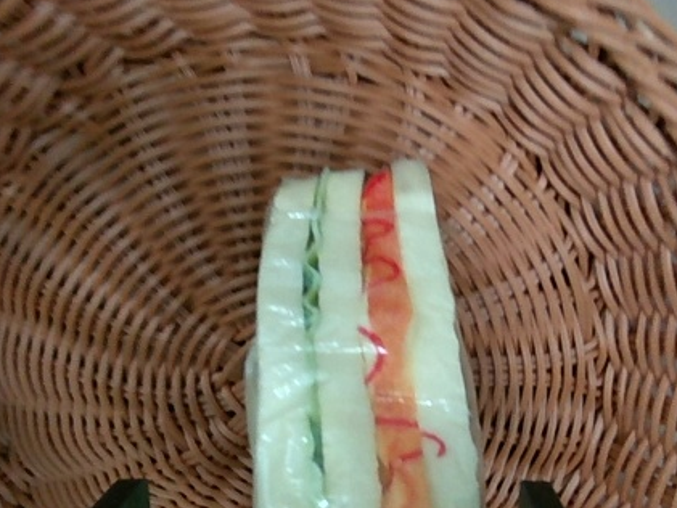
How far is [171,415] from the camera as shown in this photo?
0.713 ft

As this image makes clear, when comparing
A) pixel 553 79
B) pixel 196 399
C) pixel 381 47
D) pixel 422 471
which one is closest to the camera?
pixel 422 471

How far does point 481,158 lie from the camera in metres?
0.19

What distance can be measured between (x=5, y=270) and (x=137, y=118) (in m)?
0.07

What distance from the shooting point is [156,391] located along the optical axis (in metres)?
0.21

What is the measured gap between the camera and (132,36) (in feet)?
0.61

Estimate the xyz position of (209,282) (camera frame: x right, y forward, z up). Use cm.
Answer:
(-4.2, 21.0, -1.0)

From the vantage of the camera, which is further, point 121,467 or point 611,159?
point 121,467

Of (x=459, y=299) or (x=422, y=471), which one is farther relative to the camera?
(x=459, y=299)

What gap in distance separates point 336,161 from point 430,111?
3.3 centimetres

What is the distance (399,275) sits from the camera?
0.15m

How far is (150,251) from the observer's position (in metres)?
0.21

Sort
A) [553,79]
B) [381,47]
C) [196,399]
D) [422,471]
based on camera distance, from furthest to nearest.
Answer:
1. [196,399]
2. [381,47]
3. [553,79]
4. [422,471]

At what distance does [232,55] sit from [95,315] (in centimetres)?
9.6

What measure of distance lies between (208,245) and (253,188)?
0.080ft

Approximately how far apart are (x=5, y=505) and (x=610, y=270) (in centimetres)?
22.8

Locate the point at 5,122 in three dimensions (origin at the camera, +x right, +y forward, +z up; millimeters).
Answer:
(-99, 196, 39)

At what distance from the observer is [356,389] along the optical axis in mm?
139

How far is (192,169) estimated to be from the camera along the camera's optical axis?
7.94 inches

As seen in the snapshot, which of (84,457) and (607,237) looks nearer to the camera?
(607,237)

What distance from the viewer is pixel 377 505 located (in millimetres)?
127

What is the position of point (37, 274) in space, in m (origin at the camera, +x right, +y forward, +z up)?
(-0.098, 0.212, -0.007)

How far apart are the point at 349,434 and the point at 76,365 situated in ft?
0.40
